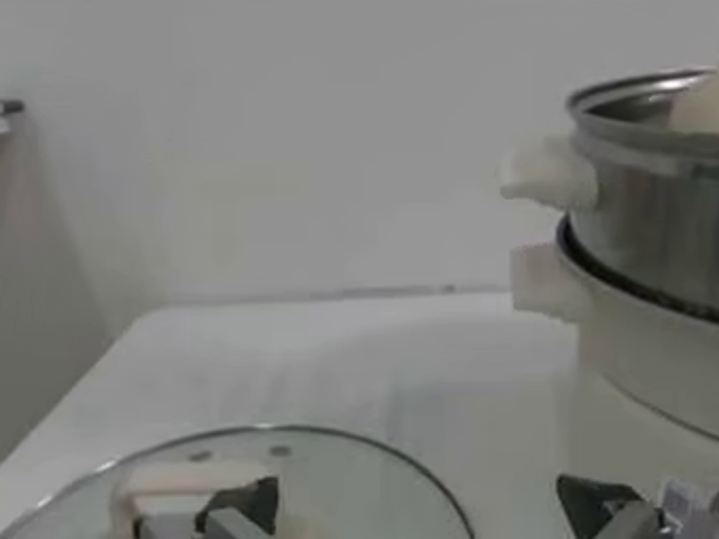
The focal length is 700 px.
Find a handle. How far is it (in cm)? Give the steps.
Location: (550, 175)
Opposite edges: (501, 174), (594, 174)
Apparent span = 594 − 501 = 93 px
Actual span ≈ 4.5 cm
Distance = focal length × actual span ÷ apparent span = 700 × 4.5 ÷ 93 = 33.9 cm
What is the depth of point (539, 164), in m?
0.344
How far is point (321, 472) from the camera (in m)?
0.448
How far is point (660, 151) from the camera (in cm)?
27.7
